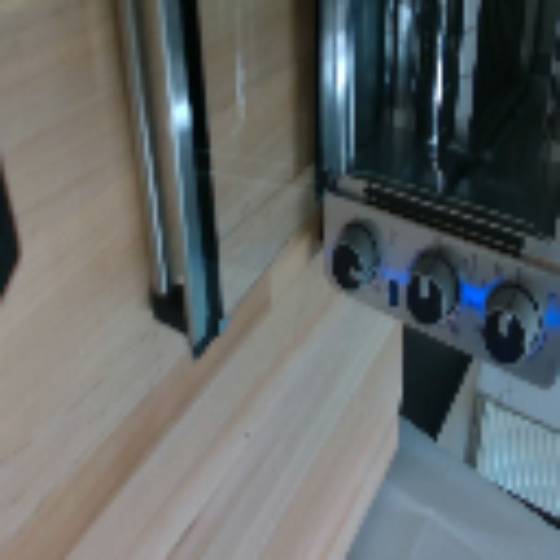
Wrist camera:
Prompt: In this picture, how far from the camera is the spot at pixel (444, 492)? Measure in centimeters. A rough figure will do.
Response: Around 84 cm.

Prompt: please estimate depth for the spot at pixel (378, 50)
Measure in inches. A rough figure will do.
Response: 18 in.

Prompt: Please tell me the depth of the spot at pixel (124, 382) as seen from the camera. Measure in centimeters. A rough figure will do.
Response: I'd estimate 33 cm.

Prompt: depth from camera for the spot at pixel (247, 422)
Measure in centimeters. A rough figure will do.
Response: 46 cm, roughly.

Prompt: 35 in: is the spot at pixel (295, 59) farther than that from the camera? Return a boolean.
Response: False

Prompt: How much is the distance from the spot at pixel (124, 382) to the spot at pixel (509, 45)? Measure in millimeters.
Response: Roughly 408 mm.

